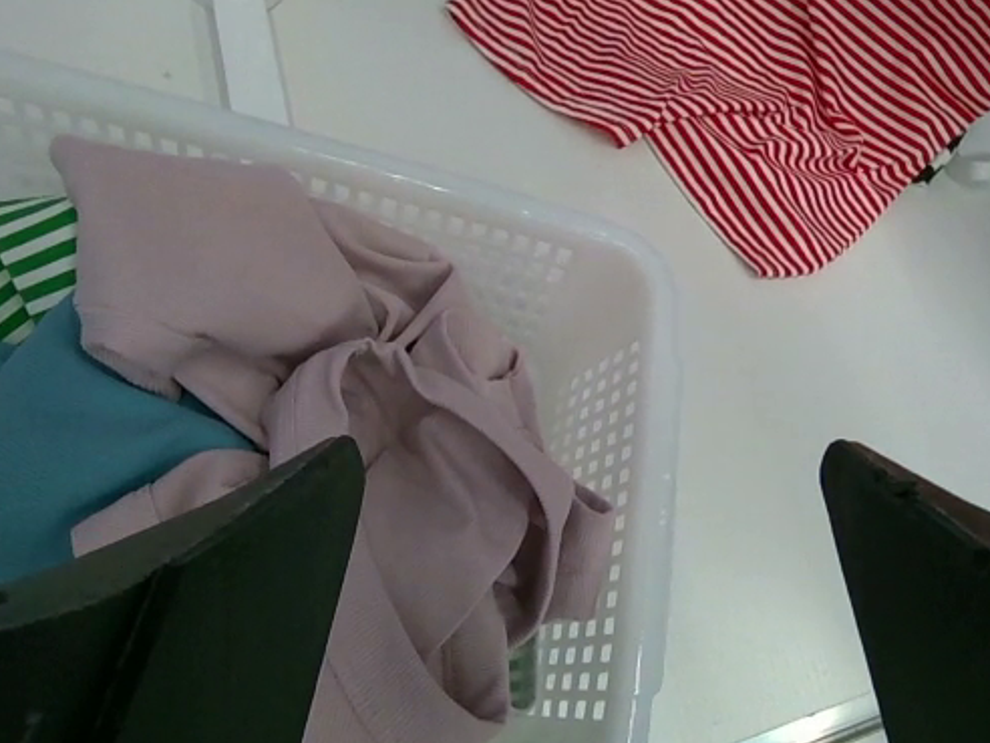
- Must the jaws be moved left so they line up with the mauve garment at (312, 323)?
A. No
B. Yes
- B
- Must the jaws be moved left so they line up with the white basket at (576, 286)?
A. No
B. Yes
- B
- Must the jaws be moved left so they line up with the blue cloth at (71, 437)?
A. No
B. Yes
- B
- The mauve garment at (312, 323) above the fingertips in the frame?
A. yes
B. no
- A
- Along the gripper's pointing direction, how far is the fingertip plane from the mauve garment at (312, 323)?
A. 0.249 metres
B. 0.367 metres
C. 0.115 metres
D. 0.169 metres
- C
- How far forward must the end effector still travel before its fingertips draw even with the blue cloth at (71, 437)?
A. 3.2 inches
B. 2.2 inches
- B
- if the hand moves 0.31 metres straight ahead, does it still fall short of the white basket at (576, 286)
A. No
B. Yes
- A
